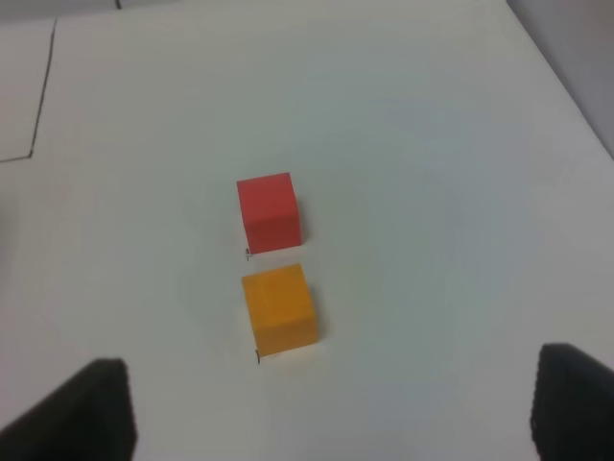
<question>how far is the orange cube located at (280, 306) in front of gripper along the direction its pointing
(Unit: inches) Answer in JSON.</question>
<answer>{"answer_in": 8.9}</answer>
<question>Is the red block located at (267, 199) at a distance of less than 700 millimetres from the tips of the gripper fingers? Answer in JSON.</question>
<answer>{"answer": true}</answer>
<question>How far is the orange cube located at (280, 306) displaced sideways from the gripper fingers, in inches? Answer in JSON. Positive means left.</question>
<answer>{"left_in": 0.5}</answer>
